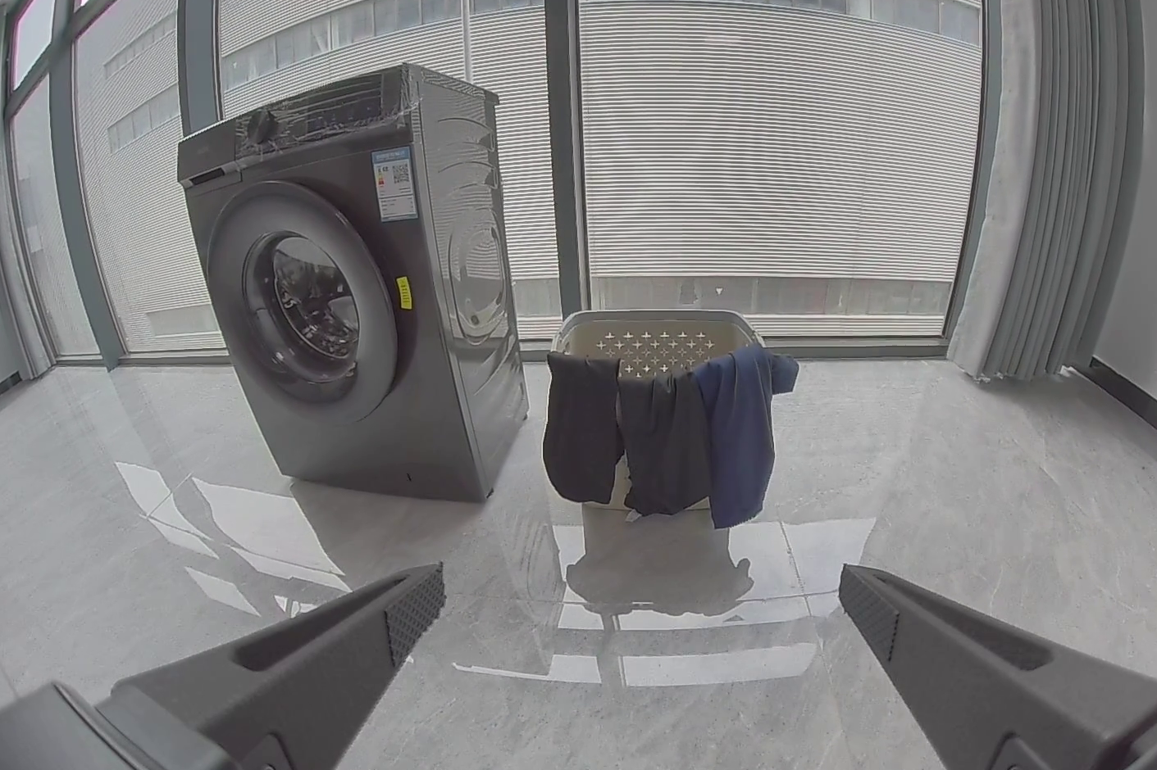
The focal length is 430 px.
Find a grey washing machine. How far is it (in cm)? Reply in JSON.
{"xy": [348, 206], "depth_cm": 59.0}
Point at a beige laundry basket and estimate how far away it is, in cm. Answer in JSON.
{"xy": [654, 341], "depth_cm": 93.9}
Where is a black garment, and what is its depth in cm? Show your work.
Pixel: (583, 446)
Edge pixels: (546, 425), (617, 430)
Span in the image = √((617 - 546)² + (430 - 425)²) = 71 px
Physical span ≈ 12.2 cm
Depth = focal length · physical span / span in the image = 430 · 12.2 / 71 = 73.9 cm
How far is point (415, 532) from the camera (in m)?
0.789
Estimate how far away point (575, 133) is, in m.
1.155
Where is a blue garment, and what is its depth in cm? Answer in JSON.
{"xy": [736, 384], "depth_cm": 66.8}
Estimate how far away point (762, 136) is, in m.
1.239
